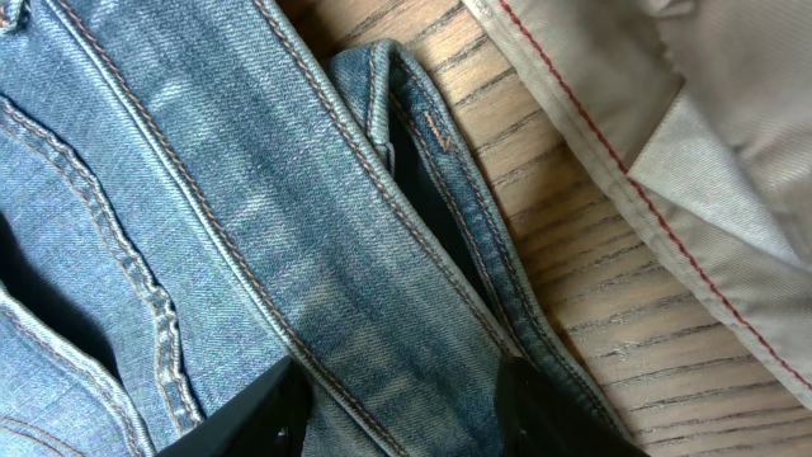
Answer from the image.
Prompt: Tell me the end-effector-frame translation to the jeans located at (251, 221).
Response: Left 3.3 centimetres; up 3.5 centimetres; forward 1.0 centimetres.

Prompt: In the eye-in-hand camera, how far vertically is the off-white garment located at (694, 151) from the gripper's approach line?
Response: Up 5.2 centimetres.

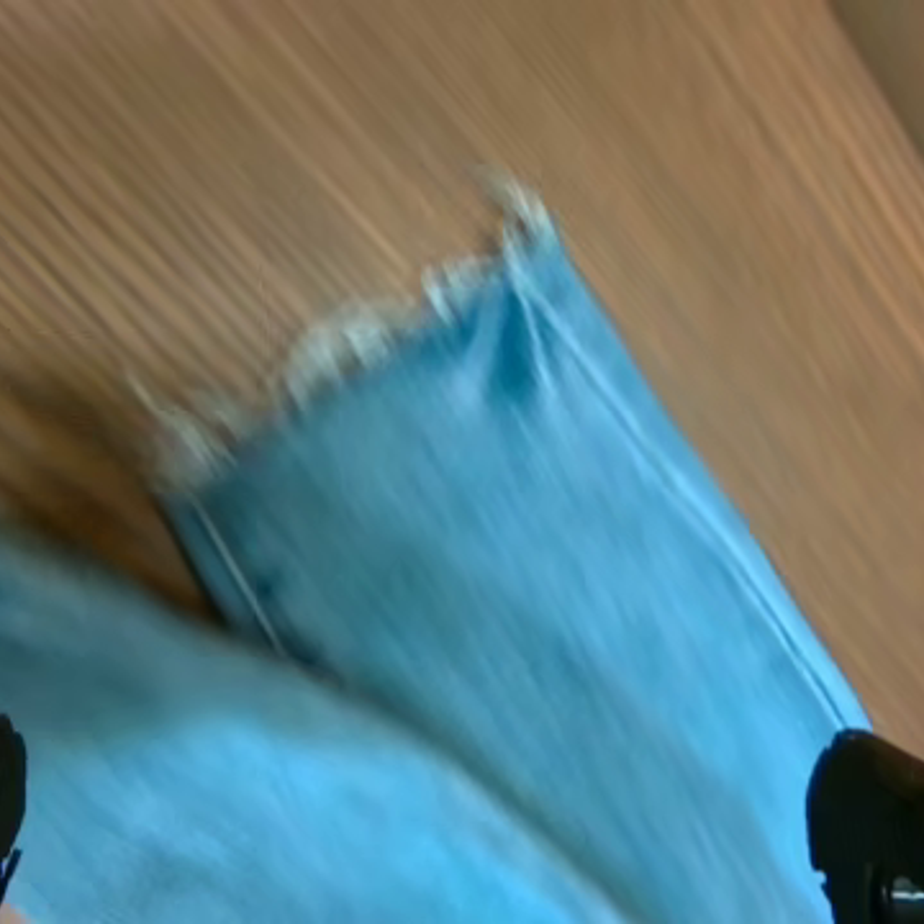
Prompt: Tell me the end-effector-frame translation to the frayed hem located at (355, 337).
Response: Left 1.8 centimetres; up 0.5 centimetres; forward 14.3 centimetres.

